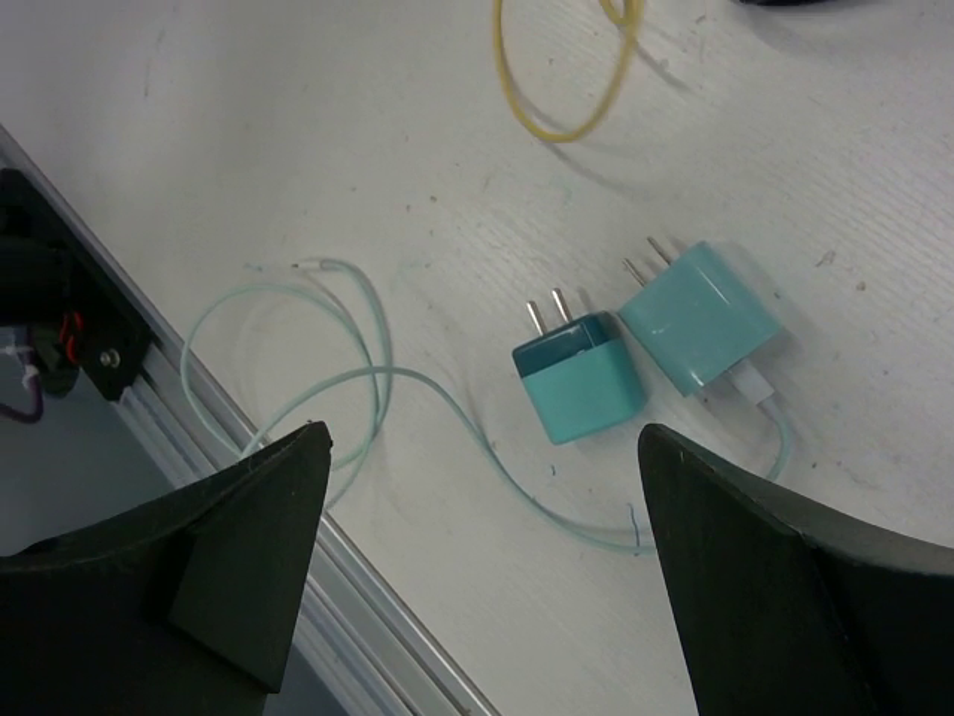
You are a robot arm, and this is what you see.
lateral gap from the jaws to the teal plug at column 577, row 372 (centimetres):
3.7 right
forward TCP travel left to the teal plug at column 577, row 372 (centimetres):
6.7
